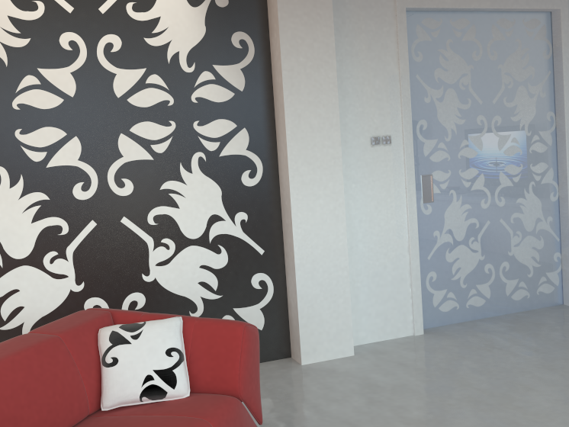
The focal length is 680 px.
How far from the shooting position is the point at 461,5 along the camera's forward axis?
5.13 meters

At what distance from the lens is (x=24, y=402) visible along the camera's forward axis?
108 inches

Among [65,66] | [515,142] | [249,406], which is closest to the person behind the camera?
[249,406]

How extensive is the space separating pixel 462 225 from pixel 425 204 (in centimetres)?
38

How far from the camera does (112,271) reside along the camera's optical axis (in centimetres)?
440

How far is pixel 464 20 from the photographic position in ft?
17.3

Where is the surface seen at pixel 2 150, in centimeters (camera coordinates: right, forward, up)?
(-172, 412, 38)

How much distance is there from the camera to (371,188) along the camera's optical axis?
500cm

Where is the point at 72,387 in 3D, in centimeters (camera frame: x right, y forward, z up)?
(-92, 299, -76)

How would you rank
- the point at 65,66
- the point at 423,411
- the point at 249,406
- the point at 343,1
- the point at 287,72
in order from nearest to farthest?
1. the point at 249,406
2. the point at 423,411
3. the point at 65,66
4. the point at 287,72
5. the point at 343,1

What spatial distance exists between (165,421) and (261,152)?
2263mm

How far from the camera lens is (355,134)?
194 inches

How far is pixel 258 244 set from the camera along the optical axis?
4.73 metres

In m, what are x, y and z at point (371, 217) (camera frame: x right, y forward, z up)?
(0.64, 5.01, -0.03)

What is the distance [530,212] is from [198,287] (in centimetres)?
286

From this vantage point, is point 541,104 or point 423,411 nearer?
point 423,411

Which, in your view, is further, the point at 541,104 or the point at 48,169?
the point at 541,104

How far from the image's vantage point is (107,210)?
4362mm

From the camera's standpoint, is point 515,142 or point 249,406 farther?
point 515,142

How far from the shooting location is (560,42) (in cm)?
549

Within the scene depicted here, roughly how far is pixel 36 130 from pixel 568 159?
4.13 m

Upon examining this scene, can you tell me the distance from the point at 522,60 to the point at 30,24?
3.76m

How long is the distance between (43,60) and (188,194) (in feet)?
4.07
